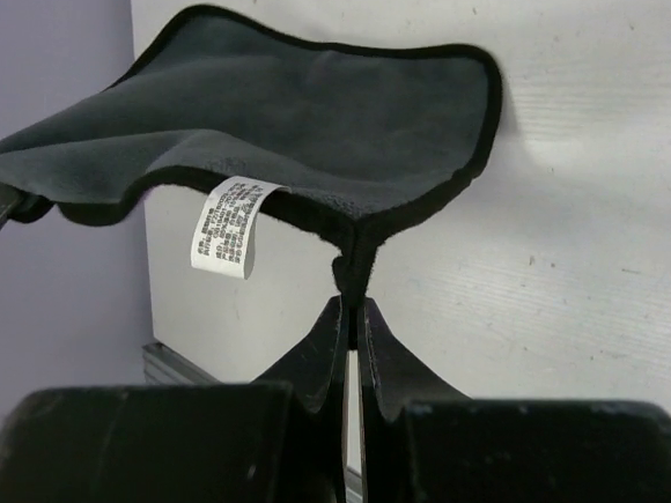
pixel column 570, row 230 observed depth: 30 centimeters
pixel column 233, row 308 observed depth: 61 centimeters
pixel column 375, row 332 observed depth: 11 centimeters
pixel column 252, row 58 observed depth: 39 centimeters
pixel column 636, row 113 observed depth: 26 centimeters
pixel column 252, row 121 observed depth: 33 centimeters
